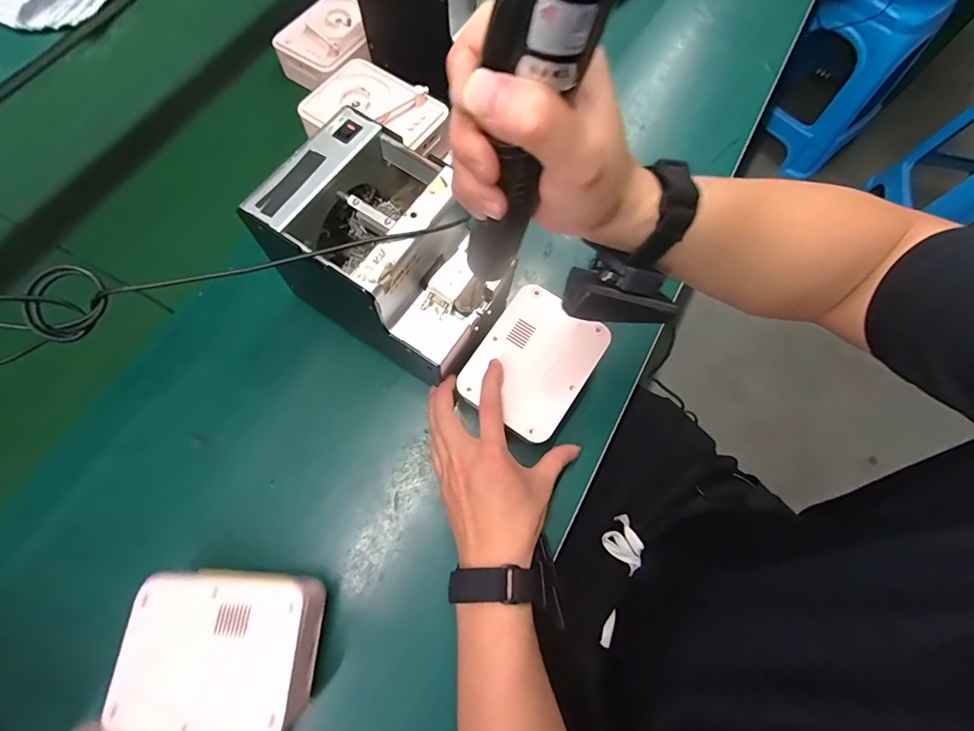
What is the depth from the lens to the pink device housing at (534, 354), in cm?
40.4
